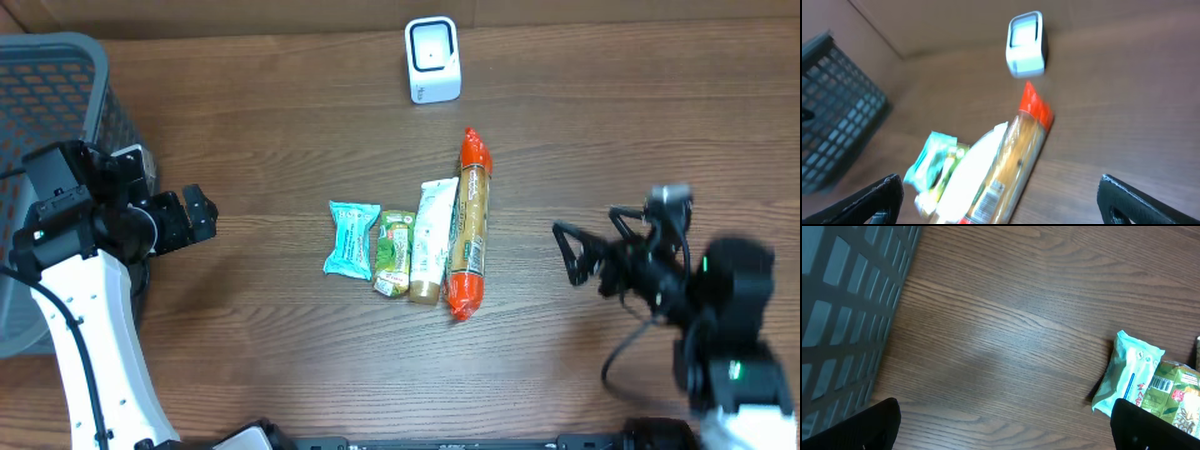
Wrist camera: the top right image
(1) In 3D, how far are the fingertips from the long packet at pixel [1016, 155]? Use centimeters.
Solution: The long packet at pixel [1016, 155] is 22.9 cm away.
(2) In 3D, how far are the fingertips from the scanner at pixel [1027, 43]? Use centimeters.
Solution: The scanner at pixel [1027, 43] is 42.7 cm away.
